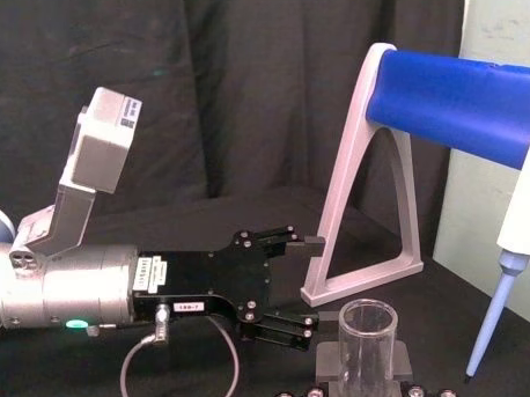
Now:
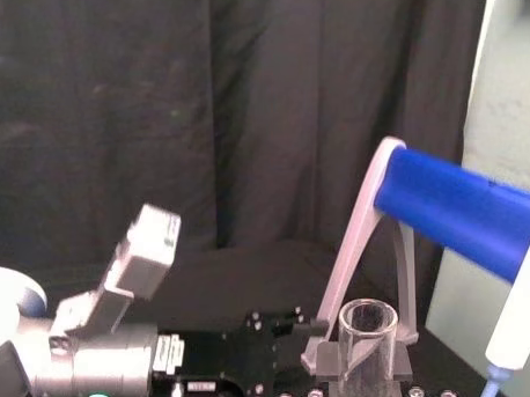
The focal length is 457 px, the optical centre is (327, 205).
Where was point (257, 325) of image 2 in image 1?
[246, 243]
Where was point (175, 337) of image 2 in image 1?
[157, 258]
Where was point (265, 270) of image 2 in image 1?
[259, 215]
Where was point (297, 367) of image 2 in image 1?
[296, 302]
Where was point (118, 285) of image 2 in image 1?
[74, 177]
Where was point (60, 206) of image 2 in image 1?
[37, 159]
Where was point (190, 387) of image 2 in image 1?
[176, 307]
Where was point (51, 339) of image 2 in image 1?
[13, 257]
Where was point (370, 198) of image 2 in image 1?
[362, 108]
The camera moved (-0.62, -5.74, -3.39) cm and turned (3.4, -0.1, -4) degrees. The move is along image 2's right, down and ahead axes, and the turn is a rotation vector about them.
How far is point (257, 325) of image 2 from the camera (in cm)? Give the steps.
Same point in image 1: (246, 243)
Lens distortion: small
With the camera's turn undone = (246, 243) rotated by (-3.4, 0.1, 4) degrees = (243, 265)
Shift in y = 265 − 325 = -60 px
Pixels from centre = 265 − 205 = 60 px
Depth = (focal length × move down − pixels from centre × move ahead) / shift = (457 × (-5.74) − 60 × (-3.39)) / (-60) = (-2623.18 − (-203.4)) / (-60) = -2419.78 / (-60) = 40.3 cm
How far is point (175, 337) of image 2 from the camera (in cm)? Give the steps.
Same point in image 1: (157, 258)
Lens distortion: small
With the camera's turn undone = (157, 258) rotated by (-3.4, 0.1, 4) degrees = (152, 274)
Shift in y = 274 − 337 = -63 px
Pixels from centre = 274 − 205 = 69 px
Depth = (focal length × move down − pixels from centre × move ahead) / shift = (457 × (-5.74) − 69 × (-3.39)) / (-63) = (-2623.18 − (-233.91)) / (-63) = -2389.27 / (-63) = 37.9 cm
